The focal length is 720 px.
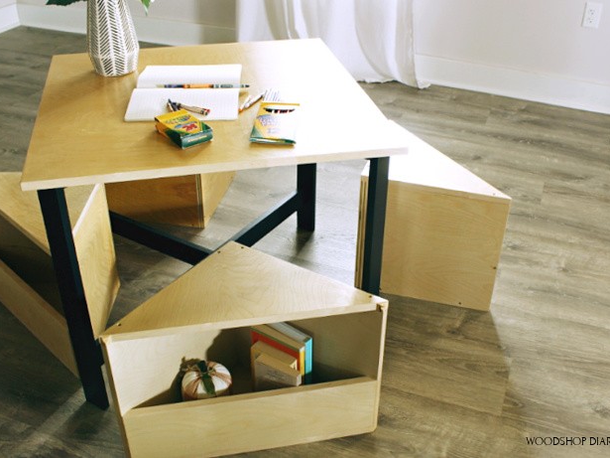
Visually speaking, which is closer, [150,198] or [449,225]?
[449,225]

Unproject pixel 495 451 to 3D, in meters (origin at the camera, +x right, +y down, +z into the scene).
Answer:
(0.44, 0.51, 1.65)

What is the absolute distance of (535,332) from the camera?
2.02 meters

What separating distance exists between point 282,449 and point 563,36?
2.50m

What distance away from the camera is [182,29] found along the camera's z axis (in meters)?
4.08

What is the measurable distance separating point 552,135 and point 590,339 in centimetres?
136

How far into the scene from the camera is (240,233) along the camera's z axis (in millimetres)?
2136

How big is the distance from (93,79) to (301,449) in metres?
1.07

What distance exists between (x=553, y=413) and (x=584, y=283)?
58cm

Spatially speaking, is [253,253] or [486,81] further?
[486,81]

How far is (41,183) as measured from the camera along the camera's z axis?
1.43 m

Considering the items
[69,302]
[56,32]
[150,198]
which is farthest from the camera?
[56,32]

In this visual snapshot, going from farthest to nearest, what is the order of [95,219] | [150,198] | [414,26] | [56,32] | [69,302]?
[56,32] → [414,26] → [150,198] → [95,219] → [69,302]

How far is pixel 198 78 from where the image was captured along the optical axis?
186 cm

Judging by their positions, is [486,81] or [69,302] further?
[486,81]

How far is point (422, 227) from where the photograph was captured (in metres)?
2.01

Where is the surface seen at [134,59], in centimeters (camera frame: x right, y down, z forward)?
(-45, -45, 191)

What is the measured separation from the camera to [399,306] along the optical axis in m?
2.10

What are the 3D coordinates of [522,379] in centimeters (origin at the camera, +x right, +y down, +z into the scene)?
(56, 38, 186)

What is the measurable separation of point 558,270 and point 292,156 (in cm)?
114

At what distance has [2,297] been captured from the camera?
2.07m

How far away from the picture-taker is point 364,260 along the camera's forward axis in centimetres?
180

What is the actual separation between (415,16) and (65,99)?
2192 mm
